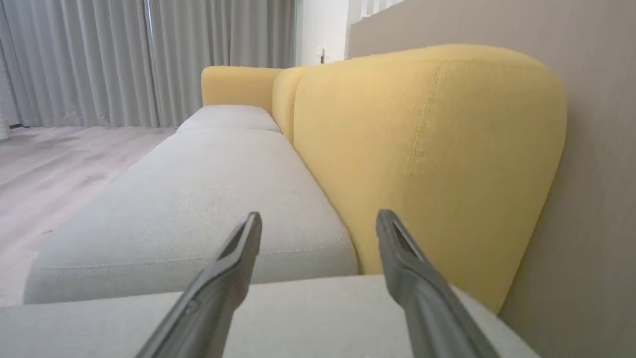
### Checking: how far is the spot at pixel x=519, y=148 from my camera right now? Use a full sentence.
The distance from the camera to the spot at pixel x=519, y=148 is 0.45 meters.

### What's the distance from my viewpoint to the spot at pixel x=166, y=97? Use a full sentence.
The depth at the spot at pixel x=166, y=97 is 3.23 meters.

### If I'm looking through this camera, how far away is the spot at pixel x=80, y=176? Use a full sentence.
The camera is separated from the spot at pixel x=80, y=176 by 1.70 meters.

### need distance the spot at pixel x=242, y=45 to the spot at pixel x=166, y=97
Use a full sentence.
The distance of the spot at pixel x=242, y=45 from the spot at pixel x=166, y=97 is about 1.03 meters.

### Range to the spot at pixel x=242, y=45? Use a full sentence.
Along the camera's viewing axis, the spot at pixel x=242, y=45 is 3.21 meters out.

